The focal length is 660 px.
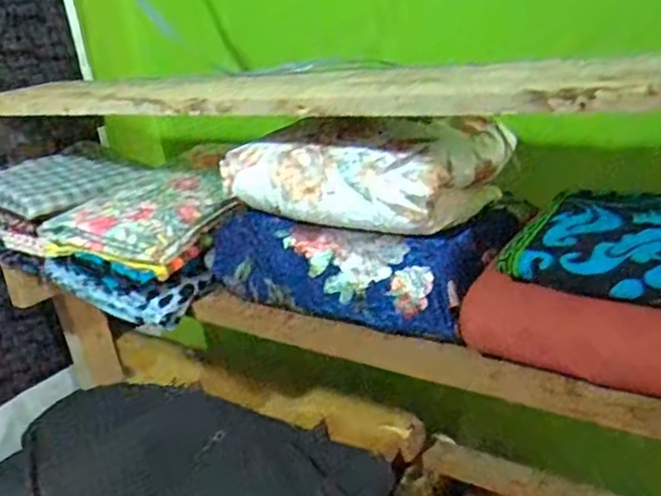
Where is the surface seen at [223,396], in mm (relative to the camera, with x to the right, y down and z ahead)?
(-154, 213, 954)

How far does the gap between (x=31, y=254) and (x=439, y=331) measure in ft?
1.81

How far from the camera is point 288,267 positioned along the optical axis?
2.083 feet

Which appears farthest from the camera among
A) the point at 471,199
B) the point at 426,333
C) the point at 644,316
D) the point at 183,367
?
the point at 183,367

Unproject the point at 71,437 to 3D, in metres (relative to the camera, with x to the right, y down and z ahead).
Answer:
(-0.338, 0.248, 0.866)

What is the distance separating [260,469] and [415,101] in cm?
48.3

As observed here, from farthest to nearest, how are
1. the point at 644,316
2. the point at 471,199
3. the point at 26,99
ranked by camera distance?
the point at 26,99 > the point at 471,199 > the point at 644,316

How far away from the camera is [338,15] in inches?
36.86

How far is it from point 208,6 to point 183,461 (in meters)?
0.68

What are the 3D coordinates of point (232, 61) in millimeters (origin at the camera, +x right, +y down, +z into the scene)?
(-158, -300, 1067)

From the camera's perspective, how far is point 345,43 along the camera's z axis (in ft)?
3.11

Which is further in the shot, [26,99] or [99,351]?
[99,351]

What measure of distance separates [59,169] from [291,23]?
0.40 metres

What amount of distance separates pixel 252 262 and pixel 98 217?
0.20 metres

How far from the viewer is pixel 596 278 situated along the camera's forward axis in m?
0.48

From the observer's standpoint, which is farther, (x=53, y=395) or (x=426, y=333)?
(x=53, y=395)

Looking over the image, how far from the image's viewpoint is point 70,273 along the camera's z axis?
743mm

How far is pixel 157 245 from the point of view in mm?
672

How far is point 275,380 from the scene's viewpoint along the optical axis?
0.93 metres

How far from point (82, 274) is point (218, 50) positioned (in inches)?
19.42

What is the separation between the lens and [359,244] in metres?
0.60

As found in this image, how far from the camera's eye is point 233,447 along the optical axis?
81.1cm

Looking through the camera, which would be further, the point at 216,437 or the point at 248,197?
the point at 216,437
